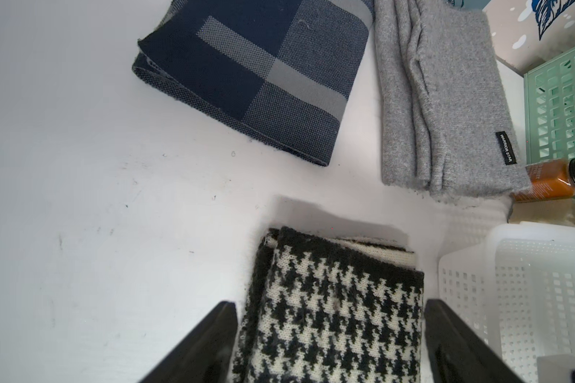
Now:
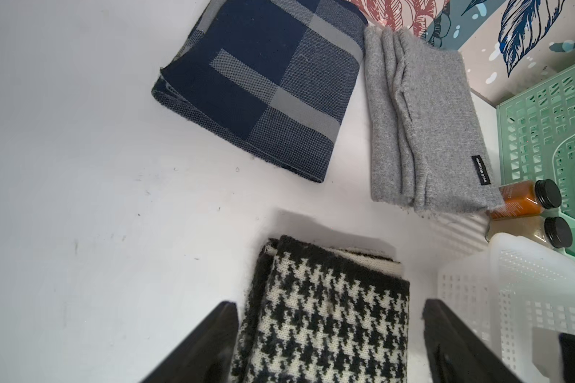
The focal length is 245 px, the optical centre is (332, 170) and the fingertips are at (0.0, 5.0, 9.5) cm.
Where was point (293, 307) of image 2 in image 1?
[295, 305]
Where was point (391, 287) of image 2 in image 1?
[404, 280]
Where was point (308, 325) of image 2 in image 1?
[313, 323]
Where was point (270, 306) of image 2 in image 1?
[270, 304]
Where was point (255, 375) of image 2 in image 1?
[255, 377]
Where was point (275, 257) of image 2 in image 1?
[275, 251]
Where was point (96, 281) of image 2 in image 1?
[85, 278]
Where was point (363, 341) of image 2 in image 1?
[373, 338]
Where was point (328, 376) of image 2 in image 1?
[334, 375]
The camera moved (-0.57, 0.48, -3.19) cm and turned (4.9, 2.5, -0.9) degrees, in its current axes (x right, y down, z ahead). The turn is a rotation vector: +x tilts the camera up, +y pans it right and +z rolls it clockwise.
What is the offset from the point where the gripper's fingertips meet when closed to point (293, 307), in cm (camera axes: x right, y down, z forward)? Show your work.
Same point in image 1: (295, 305)
Lens distortion: small
Corrected for the turn = (295, 305) rotated by (-4.9, -2.5, 0.9) degrees = (279, 334)
Parallax in y = 334 - 307 = 27 px
Pixels from centre = 334 - 170 = 164 px
Depth = (focal length * move down - pixels from centre * move ahead) / parallax = (245 * 0.48 - 164 * (-3.19)) / 27 = (117.6 - (-523.16)) / 27 = 640.76 / 27 = 23.7 cm
Right of the camera: about -3.7 cm
Down from the camera: about 12.4 cm
Offset = (right, down, depth) - fingertips = (-3.7, 12.4, 23.7) - (0.0, 5.0, 9.5) = (-3.7, 7.4, 14.2) cm
Is that point where the fingertips would close? no
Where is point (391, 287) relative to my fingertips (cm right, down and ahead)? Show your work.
Same point in image 1: (404, 280)
Lens distortion: small
Corrected for the turn = (404, 280) rotated by (-4.9, -2.5, 0.9) degrees = (393, 306)
Parallax in y = 306 - 287 = 19 px
Pixels from centre = 306 - 170 = 136 px
Depth = (focal length * move down - pixels from centre * move ahead) / parallax = (245 * 0.48 - 136 * (-3.19)) / 19 = (117.6 - (-433.84)) / 19 = 551.44 / 19 = 29.0 cm
Right of the camera: about 7.1 cm
Down from the camera: about 13.0 cm
Offset = (right, down, depth) - fingertips = (7.1, 13.0, 29.0) - (0.0, 5.0, 9.5) = (7.1, 8.0, 19.5) cm
Is that point where the fingertips would close? no
